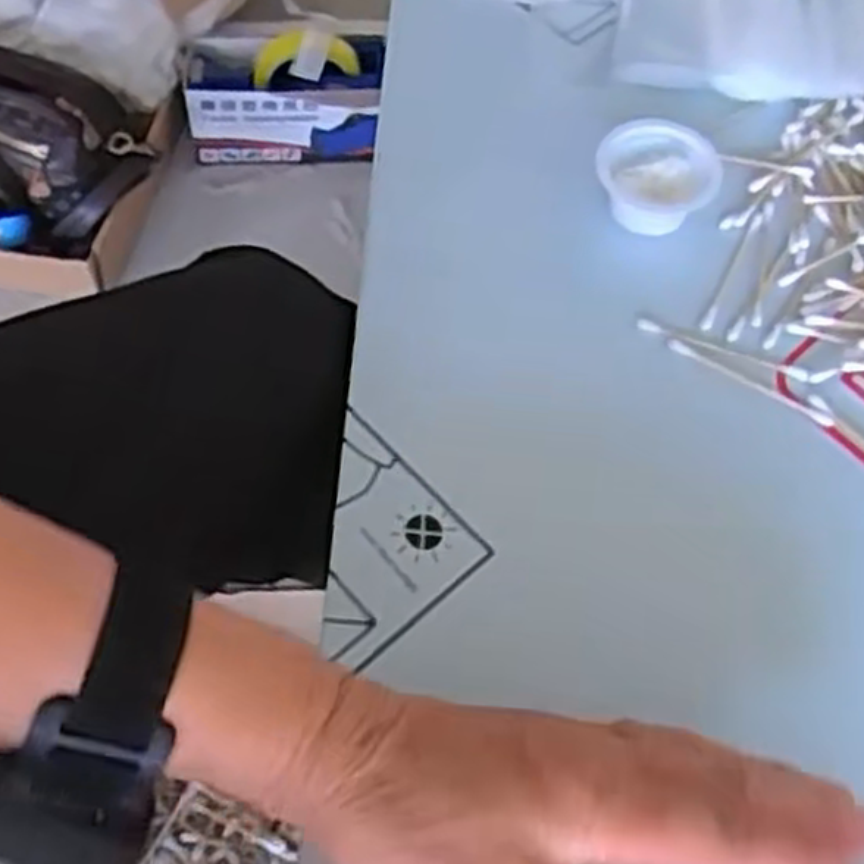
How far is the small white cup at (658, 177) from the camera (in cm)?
49.1
